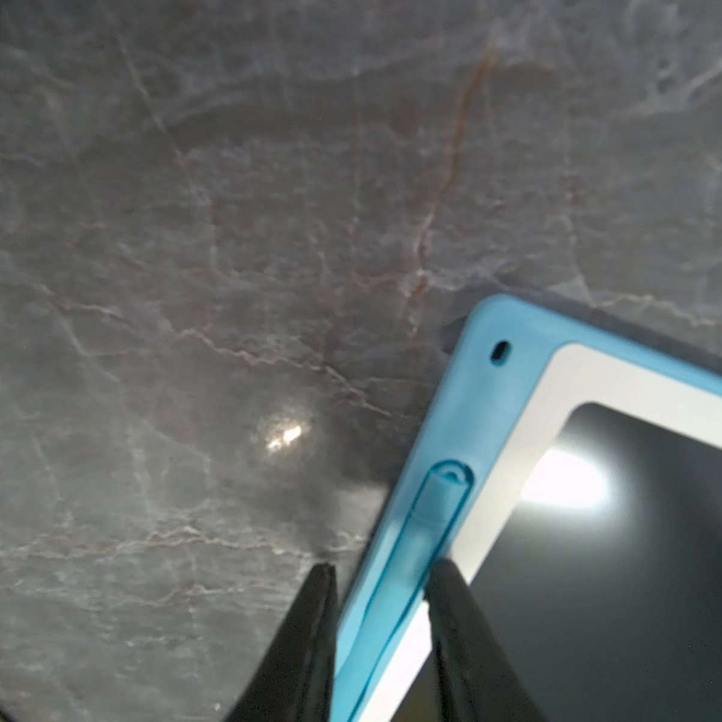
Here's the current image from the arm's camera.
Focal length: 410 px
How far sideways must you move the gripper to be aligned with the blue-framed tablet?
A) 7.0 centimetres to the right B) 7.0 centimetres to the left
A
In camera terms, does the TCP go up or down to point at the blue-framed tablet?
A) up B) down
A
